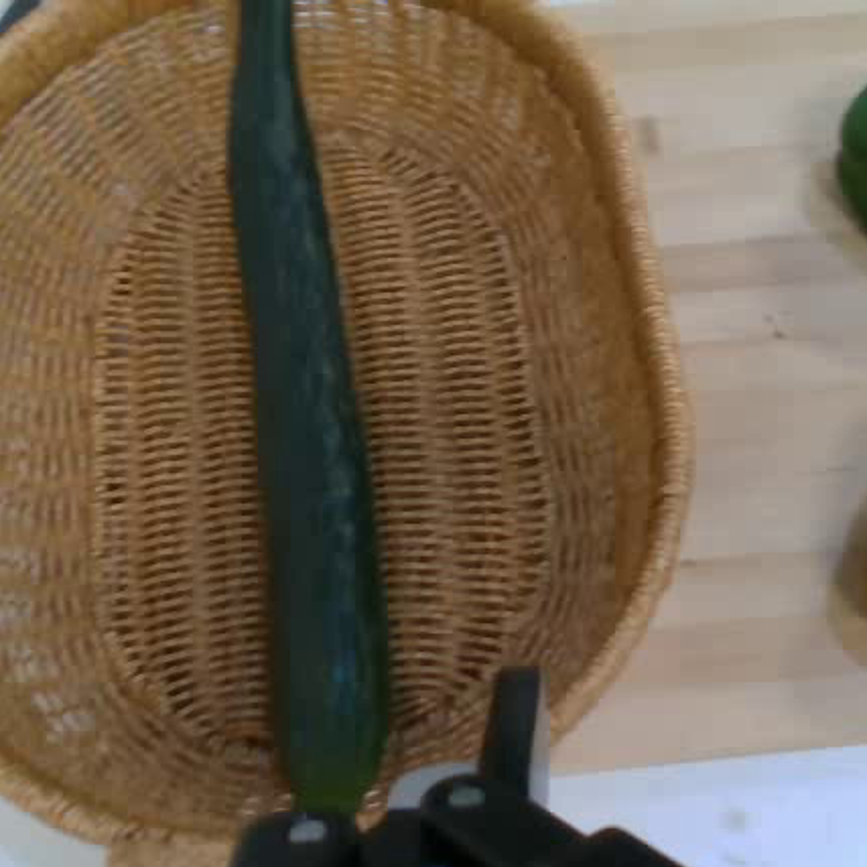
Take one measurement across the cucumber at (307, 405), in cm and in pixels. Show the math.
Physical span ≈ 3.6 cm
Edge pixels: (253, 410), (355, 402)
Span in the image = √((355 - 253)² + (410 - 402)²) = 102 px
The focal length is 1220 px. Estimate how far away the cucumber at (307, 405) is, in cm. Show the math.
Distance from the camera = focal length × physical span / span in the image = 1220 × 3.6 / 102 = 43.1 cm
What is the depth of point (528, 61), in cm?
49.0
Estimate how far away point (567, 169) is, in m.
0.486
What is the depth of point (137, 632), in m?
0.445
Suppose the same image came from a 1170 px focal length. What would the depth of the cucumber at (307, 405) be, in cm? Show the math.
Distance from the camera = focal length × physical span / span in the image = 1170 × 3.6 / 102 = 41.3 cm
